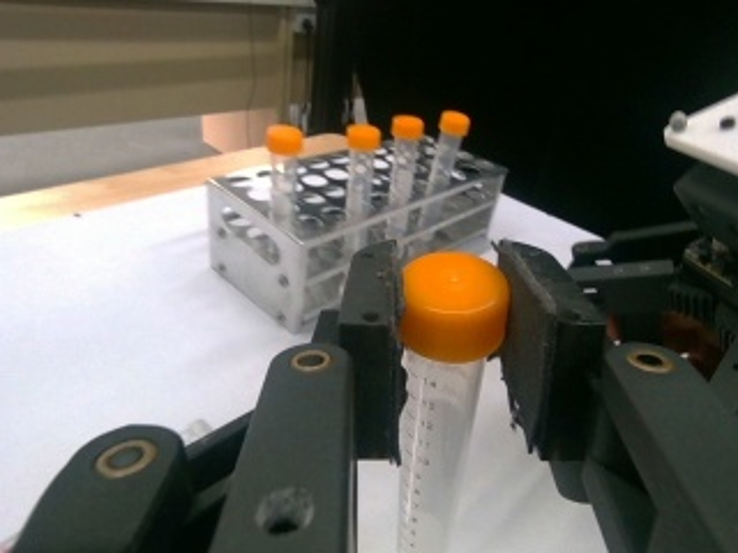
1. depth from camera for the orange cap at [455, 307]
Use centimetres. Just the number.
8.9
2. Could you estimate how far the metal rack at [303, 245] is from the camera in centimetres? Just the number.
30.4
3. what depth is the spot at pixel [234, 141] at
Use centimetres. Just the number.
217.6
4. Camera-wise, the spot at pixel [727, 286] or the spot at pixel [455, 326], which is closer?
spot at pixel [455, 326]
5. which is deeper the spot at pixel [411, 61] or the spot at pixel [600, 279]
spot at pixel [411, 61]
